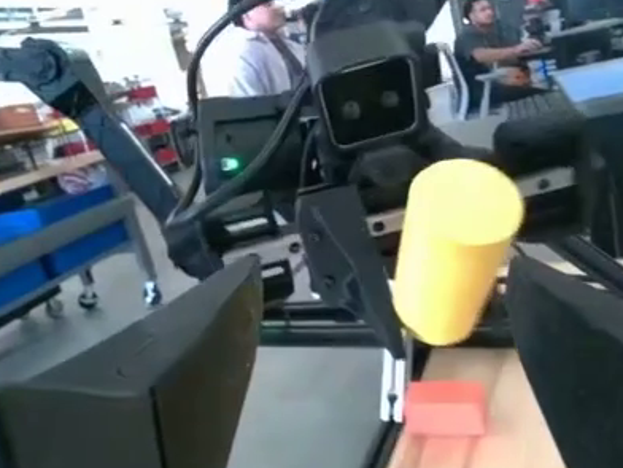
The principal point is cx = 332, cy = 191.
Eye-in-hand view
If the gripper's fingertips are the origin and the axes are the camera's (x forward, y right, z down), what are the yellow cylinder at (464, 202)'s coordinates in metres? (0.018, 0.021, -0.016)
